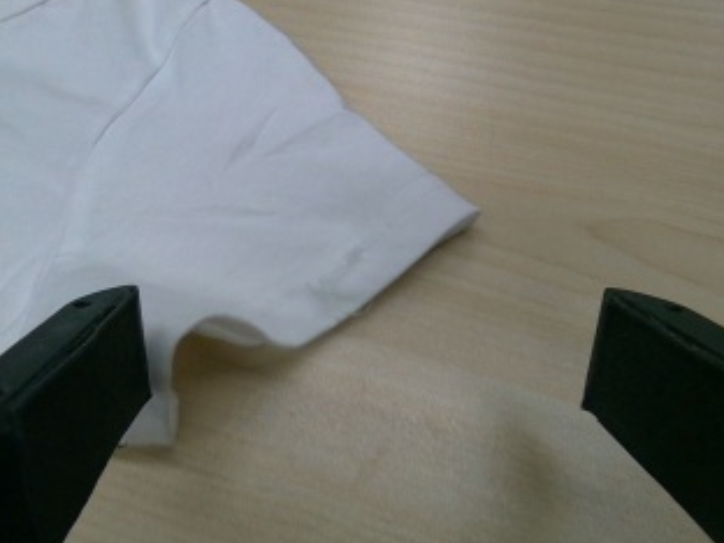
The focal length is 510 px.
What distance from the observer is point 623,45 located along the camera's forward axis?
0.198m

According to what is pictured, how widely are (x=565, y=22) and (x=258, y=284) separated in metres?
0.166

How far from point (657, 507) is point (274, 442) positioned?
85mm

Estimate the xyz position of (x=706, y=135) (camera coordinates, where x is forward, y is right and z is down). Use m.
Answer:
(0.174, 0.112, -0.044)

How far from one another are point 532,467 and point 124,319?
0.308 ft

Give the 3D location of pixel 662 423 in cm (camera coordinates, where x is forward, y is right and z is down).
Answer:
(7.9, 4.5, 2.3)

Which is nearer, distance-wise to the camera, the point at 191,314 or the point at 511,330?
the point at 191,314

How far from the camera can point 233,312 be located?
4.81 inches

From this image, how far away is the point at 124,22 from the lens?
0.623 feet

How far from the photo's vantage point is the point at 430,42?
196mm

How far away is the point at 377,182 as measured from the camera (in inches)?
6.09

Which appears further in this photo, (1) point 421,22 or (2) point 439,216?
(1) point 421,22

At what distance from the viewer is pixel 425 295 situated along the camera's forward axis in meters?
0.139

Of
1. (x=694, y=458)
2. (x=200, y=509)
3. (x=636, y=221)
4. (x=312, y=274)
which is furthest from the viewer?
(x=636, y=221)

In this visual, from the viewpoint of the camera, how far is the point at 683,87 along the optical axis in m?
0.187

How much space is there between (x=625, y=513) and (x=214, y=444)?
0.092 metres

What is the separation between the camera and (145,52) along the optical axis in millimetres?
182

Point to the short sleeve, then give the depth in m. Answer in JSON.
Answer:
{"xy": [291, 228], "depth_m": 0.139}
